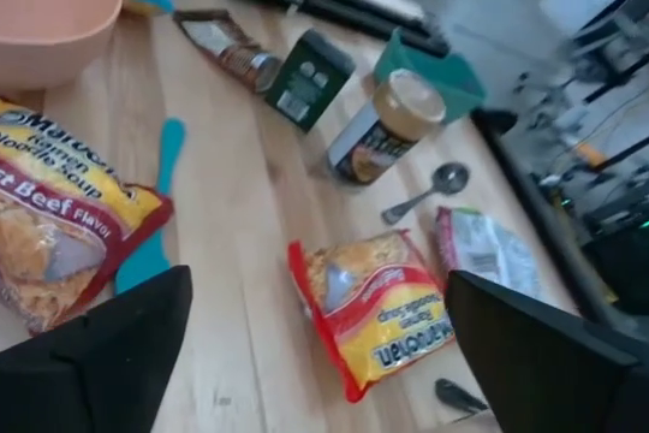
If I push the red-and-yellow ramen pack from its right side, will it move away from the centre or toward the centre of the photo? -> away from the centre
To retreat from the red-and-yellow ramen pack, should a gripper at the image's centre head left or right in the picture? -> right
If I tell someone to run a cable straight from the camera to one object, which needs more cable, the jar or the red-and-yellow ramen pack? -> the jar
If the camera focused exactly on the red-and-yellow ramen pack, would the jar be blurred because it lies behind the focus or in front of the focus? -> behind the focus
